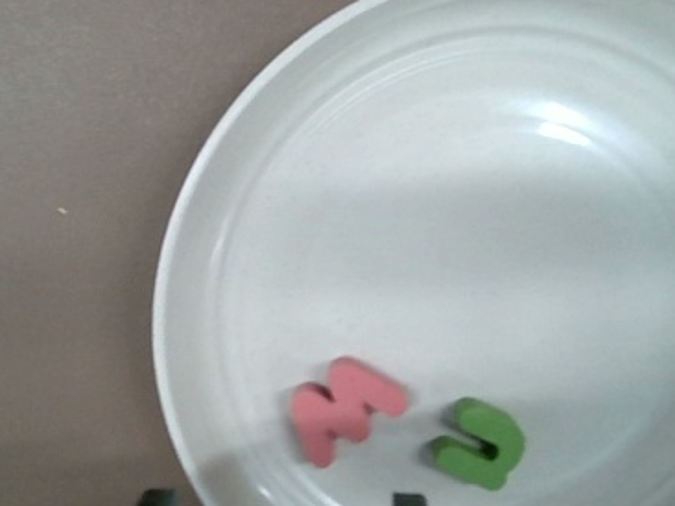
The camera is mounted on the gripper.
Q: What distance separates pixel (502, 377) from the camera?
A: That's 8.6 in.
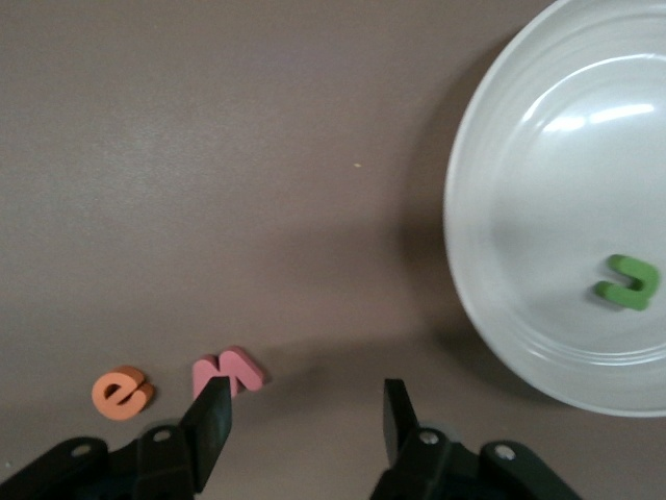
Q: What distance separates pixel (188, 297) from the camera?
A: That's 7.9 in.
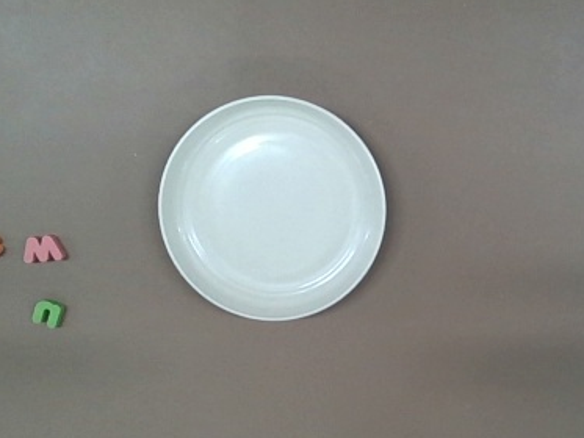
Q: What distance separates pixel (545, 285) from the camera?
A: That's 21.4 in.
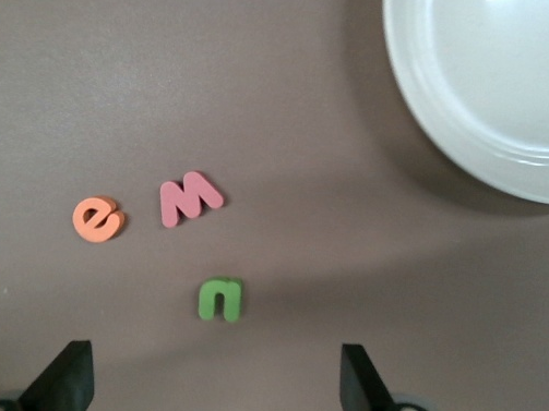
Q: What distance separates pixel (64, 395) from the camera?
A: That's 4.9 in.
